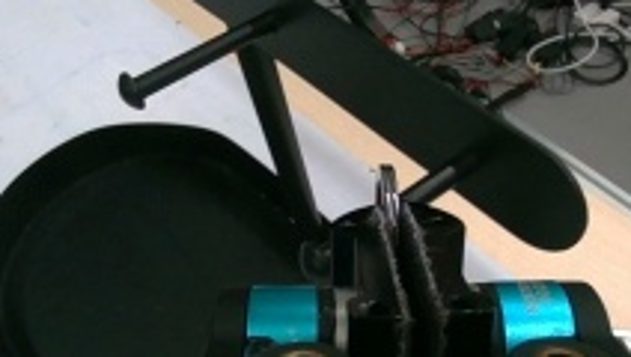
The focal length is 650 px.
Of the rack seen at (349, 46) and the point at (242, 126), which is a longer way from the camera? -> point at (242, 126)
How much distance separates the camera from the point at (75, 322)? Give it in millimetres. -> 322
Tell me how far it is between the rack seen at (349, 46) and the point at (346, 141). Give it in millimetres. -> 249
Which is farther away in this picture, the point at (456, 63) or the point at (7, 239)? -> point at (456, 63)
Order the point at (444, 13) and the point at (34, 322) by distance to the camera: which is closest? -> point at (34, 322)
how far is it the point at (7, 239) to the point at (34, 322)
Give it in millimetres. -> 54
